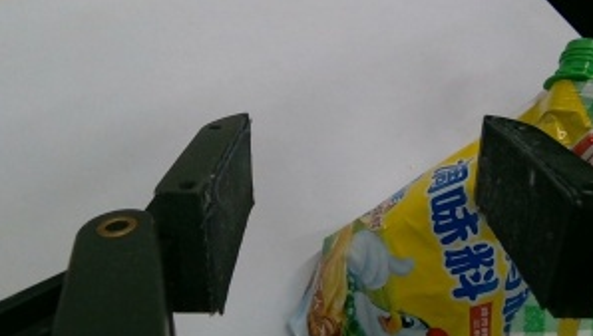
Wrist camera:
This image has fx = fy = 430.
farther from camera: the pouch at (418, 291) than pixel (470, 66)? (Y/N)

N

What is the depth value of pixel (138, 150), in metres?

Its depth is about 0.27 m.

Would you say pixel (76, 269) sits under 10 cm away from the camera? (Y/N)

Y

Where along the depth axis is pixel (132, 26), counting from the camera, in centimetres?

It's roughly 31 cm from the lens.

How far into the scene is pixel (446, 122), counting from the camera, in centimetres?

The camera is 38 cm from pixel (446, 122).

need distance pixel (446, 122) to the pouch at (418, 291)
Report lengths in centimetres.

That's roughly 23 cm.

